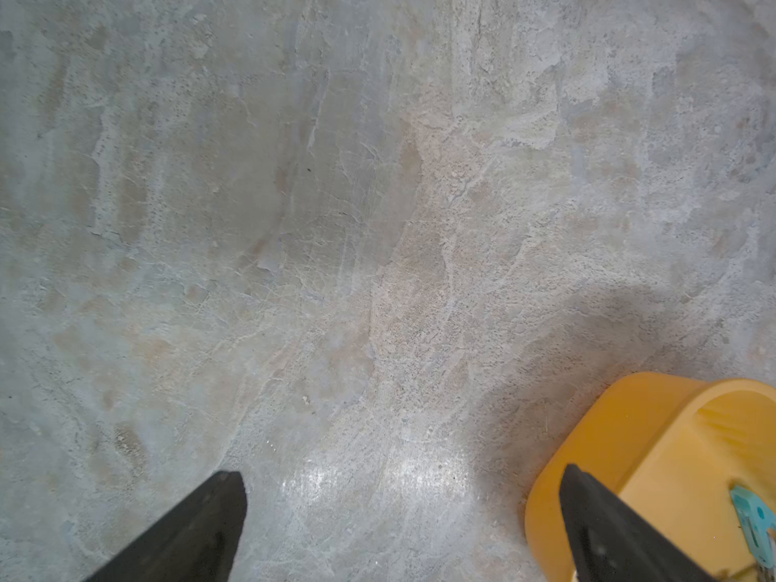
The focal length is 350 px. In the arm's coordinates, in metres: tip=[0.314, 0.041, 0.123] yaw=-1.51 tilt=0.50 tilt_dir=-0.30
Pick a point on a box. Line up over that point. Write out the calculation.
Box: at (618, 434)
Going straight down, the gripper lands at: (370, 376)
Error right in the image ≈ 0.129 m
Error up in the image ≈ -0.025 m
Image right, in the arm's axes = (cos(yaw), sin(yaw)) = (cos(-1.51), sin(-1.51)) = (0.061, -0.998)
Image up, in the arm's axes = (-sin(yaw), cos(yaw)) = (0.998, 0.061)
Move = error right × image right + error up × image up = 0.129 × (0.061, -0.998) + (-0.025) × (0.998, 0.061) = (-0.017, -0.130) m
Target = tip + move = (0.314, 0.041) + (-0.017, -0.130) = (0.297, -0.089) m
Distance to move = √((-0.017)² + (-0.130)²) = 0.131 m
Already lined up (within 0.02 m)? 0.131 ≥ 0.02, so no
